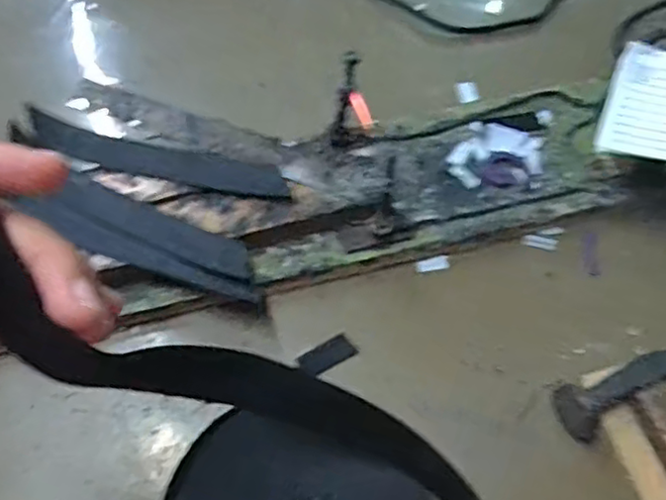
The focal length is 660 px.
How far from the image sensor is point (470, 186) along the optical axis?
46.7 cm

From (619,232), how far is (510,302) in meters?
0.101

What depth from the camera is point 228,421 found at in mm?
359

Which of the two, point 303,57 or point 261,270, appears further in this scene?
point 303,57

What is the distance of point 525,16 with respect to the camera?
0.588 m

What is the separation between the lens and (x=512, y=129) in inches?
19.50

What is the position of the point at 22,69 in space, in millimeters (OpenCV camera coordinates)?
(-250, -143, 527)

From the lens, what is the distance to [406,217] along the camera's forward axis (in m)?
0.447

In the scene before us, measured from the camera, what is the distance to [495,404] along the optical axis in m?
0.402

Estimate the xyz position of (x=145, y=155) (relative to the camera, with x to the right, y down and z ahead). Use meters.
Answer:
(-0.122, -0.060, 0.426)

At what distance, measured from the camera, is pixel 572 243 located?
469 mm

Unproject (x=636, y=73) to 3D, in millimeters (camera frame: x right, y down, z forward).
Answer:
(175, -101, 405)

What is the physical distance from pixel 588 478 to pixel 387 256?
0.178 meters

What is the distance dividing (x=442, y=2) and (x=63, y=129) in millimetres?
340

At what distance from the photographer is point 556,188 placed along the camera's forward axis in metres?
0.470

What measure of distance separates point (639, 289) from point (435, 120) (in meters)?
0.182

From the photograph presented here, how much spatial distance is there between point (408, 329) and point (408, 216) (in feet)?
0.251

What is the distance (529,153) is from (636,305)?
126 millimetres

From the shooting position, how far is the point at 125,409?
15.34 inches
